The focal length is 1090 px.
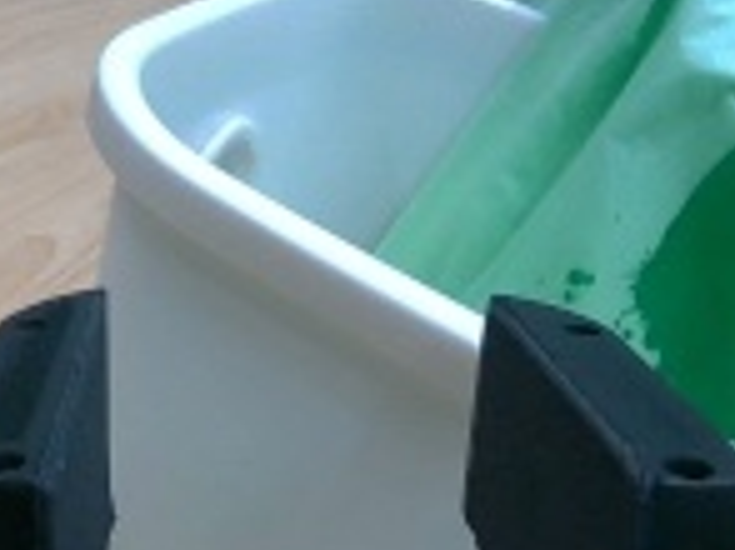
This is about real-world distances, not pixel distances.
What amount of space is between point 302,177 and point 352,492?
9.8 cm

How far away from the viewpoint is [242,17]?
0.19 metres

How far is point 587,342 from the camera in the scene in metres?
0.10

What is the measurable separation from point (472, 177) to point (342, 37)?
0.04m

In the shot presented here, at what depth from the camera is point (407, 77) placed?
233 mm

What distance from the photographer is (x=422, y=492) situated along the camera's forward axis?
0.14 meters

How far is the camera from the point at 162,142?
13.4 centimetres

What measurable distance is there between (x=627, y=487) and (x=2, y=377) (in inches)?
1.89

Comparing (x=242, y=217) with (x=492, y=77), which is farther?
(x=492, y=77)

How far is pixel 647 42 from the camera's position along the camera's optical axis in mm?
209

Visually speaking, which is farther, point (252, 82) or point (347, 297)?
point (252, 82)

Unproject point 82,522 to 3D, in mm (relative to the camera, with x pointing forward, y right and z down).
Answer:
(82, -22, 19)

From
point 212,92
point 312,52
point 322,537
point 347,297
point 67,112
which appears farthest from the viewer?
point 67,112

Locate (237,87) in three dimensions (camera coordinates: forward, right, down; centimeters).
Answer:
(19.6, -2.4, -3.3)

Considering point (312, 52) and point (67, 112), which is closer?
point (312, 52)

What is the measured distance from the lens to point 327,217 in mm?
237

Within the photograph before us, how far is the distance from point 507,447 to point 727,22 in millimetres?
136

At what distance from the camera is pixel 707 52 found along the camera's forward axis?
0.666 ft

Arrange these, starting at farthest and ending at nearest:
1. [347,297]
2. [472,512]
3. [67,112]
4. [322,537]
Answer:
[67,112], [322,537], [347,297], [472,512]

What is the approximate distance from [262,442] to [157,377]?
0.02 m

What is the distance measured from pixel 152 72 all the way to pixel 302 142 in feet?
0.22

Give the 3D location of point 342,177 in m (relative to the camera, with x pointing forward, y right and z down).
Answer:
(0.236, -0.006, -0.021)

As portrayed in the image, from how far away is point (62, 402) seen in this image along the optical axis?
0.08 metres
